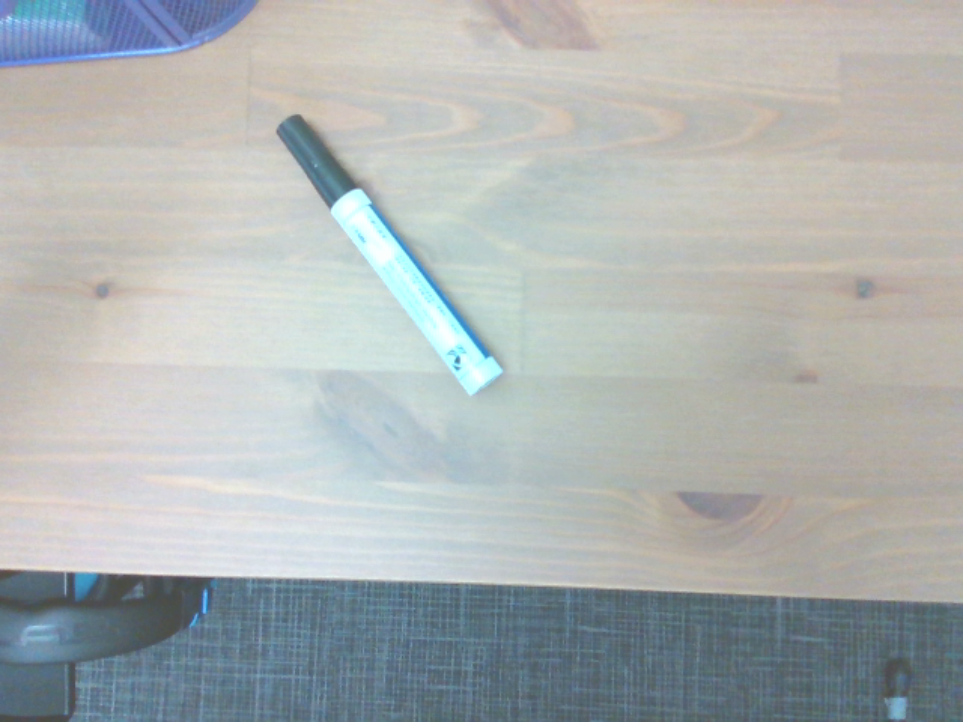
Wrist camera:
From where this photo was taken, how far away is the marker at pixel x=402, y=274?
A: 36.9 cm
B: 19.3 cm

A

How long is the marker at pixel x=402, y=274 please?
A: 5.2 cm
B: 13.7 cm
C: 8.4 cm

B

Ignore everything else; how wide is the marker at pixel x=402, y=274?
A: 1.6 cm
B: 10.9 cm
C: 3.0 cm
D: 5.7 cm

A

